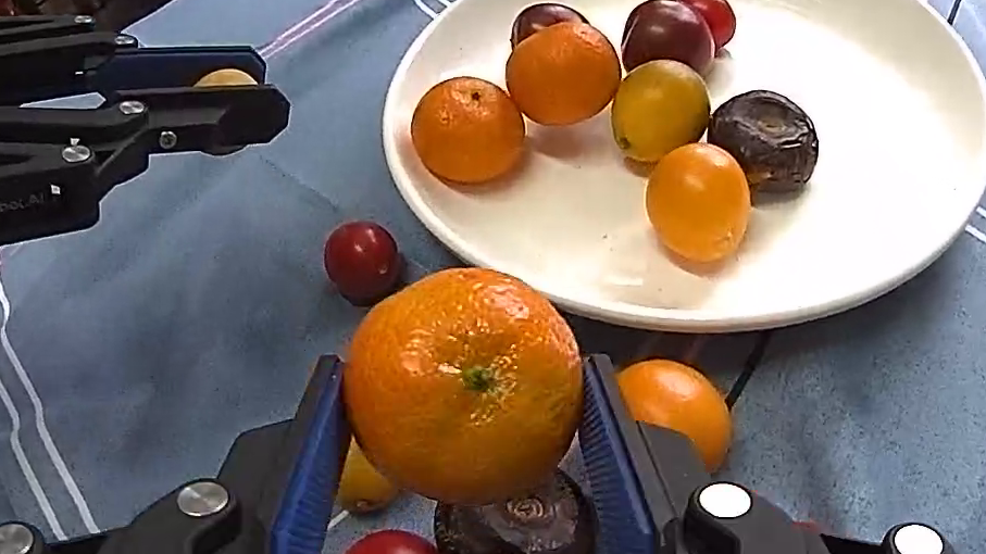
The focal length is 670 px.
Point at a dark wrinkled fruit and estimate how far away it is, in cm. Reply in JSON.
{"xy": [766, 134], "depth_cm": 22.4}
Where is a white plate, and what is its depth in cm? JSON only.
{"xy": [899, 104], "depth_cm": 24.4}
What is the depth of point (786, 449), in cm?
17.0
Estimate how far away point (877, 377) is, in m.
0.176
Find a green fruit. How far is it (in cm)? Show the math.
Position in the image: (664, 99)
Endpoints: (613, 131), (704, 83)
Apparent span = sqrt((704 - 613)^2 + (131 - 83)^2) = 103 px
Physical span: about 3.9 cm
Distance from the camera = focal length * physical span / apparent span = 670 * 3.9 / 103 = 25.4 cm
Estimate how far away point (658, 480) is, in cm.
8.2
